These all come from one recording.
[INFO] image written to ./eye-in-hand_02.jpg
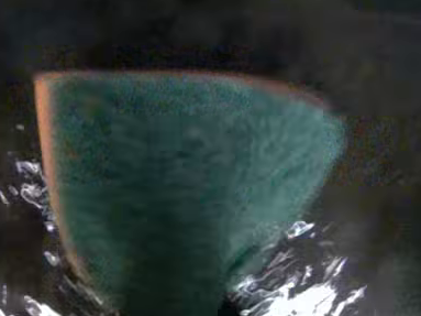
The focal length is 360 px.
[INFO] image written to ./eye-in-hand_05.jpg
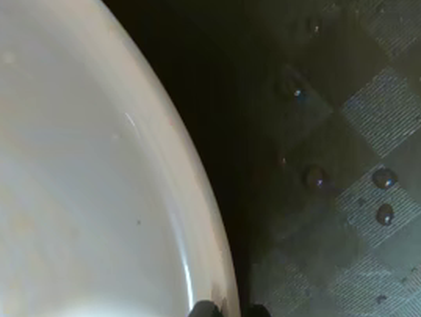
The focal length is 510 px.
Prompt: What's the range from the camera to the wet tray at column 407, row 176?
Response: About 3.7 inches

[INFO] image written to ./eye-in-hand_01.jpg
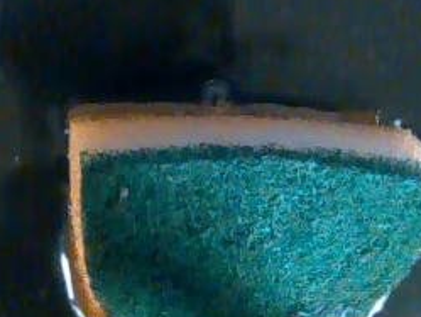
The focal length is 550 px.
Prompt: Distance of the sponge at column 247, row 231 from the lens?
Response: About 3.1 inches

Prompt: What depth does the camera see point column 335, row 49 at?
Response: About 3.8 inches

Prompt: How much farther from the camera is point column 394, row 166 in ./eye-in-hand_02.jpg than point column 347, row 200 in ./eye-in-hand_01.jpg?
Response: 0.8 inches

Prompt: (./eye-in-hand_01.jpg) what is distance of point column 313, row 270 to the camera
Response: About 3.2 inches

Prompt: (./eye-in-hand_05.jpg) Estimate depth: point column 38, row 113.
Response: About 3.9 inches

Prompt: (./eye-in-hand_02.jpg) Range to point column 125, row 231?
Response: About 3.4 inches

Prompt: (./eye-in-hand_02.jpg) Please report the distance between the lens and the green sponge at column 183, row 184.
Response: About 3.4 inches

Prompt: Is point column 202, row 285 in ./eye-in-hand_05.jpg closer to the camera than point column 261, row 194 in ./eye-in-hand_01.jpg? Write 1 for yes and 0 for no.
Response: 0

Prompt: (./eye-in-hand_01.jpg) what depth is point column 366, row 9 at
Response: About 3.8 inches

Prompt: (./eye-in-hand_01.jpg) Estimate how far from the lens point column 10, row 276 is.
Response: About 4.0 inches

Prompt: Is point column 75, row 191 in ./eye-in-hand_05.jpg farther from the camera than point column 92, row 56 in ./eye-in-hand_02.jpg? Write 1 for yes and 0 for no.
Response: 1

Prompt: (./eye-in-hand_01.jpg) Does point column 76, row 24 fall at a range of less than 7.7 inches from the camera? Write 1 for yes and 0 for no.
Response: 1

